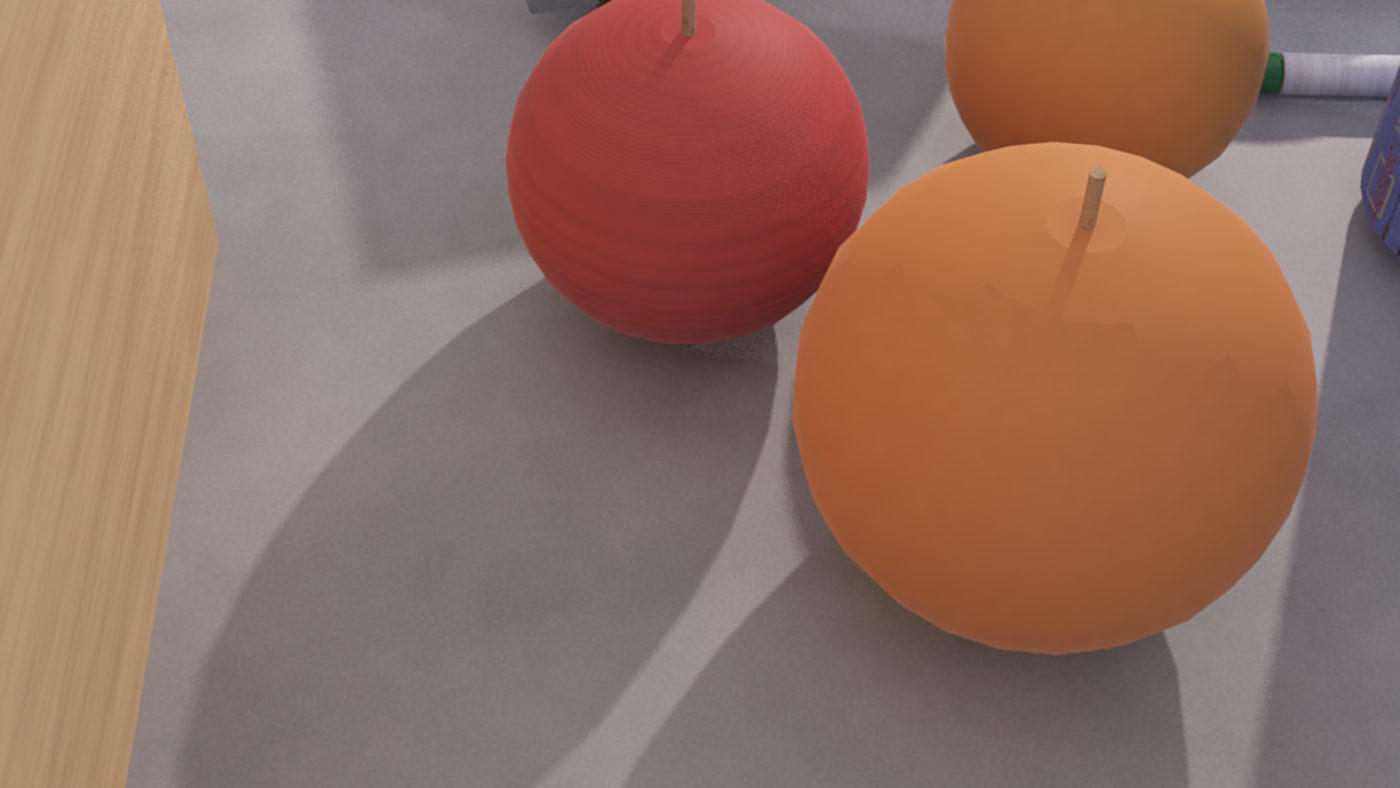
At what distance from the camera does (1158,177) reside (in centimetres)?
29.3

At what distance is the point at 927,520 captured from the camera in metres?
0.280

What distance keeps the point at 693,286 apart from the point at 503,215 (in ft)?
0.241

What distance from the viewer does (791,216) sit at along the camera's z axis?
330mm

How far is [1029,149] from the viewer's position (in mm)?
300

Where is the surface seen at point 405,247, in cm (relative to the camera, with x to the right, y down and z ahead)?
(-5.9, -3.0, 38.5)

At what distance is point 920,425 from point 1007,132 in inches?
4.43

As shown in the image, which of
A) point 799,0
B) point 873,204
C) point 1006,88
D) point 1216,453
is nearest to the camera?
point 1216,453

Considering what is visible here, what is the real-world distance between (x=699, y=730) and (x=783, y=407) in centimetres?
7.2

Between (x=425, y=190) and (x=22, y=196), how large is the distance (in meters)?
0.142

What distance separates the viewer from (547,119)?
13.12 inches

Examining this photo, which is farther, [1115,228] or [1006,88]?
[1006,88]

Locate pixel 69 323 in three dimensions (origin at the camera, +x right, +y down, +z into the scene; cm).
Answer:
(-9.3, -1.0, 28.0)

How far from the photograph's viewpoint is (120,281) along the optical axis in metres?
0.309

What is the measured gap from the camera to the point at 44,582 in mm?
264

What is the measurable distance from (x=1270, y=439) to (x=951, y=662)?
0.230 ft

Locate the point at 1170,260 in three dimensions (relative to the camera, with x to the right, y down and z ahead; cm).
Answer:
(6.8, -1.9, 27.7)

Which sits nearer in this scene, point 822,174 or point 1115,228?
point 1115,228

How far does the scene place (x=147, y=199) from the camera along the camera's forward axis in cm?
32.9

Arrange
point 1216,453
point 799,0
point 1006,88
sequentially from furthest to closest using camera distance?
1. point 799,0
2. point 1006,88
3. point 1216,453

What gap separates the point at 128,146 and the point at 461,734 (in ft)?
0.367

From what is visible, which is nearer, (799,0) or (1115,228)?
(1115,228)

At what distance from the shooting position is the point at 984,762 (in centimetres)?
30.7
